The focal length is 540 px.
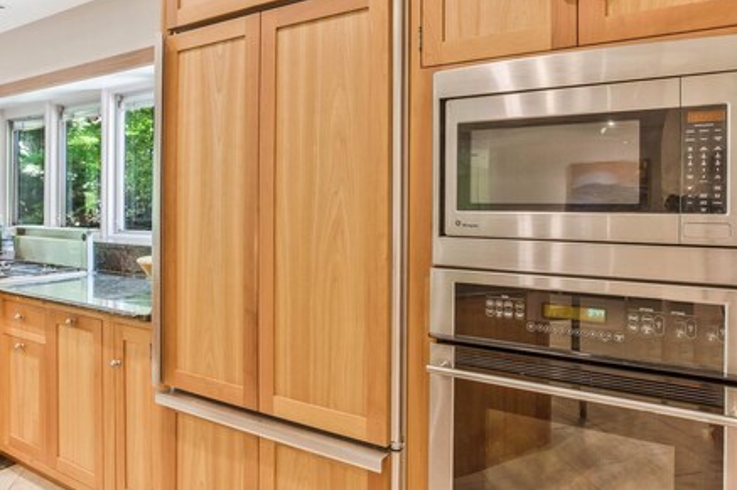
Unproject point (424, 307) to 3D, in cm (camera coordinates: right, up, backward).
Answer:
(13, -15, -128)

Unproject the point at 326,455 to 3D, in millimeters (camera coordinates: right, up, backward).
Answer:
(-108, -541, -1415)

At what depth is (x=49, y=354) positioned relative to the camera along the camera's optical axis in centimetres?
246

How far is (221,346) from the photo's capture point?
1.65 meters

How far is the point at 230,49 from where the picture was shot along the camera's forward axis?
1.58 meters

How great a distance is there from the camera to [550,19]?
3.57 feet

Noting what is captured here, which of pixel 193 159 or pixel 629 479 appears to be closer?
pixel 629 479

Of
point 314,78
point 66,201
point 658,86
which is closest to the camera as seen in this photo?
point 658,86

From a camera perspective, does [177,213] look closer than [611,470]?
No

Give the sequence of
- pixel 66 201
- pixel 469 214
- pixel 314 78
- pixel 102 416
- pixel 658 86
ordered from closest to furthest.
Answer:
pixel 658 86, pixel 469 214, pixel 314 78, pixel 102 416, pixel 66 201

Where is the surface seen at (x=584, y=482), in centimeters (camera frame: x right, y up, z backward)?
(44, -48, -110)

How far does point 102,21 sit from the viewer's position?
3080mm

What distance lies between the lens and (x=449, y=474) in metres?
1.25

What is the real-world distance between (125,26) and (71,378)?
1898mm

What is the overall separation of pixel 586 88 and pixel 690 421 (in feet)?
2.14

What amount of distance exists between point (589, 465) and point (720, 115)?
0.72 metres

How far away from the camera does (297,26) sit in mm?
1426

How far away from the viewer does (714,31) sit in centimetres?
95

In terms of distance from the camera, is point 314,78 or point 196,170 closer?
point 314,78

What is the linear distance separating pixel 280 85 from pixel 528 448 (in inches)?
43.3

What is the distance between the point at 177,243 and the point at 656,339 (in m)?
1.38

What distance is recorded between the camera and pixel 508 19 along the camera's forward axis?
114 cm

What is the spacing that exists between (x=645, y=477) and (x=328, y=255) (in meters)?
0.84
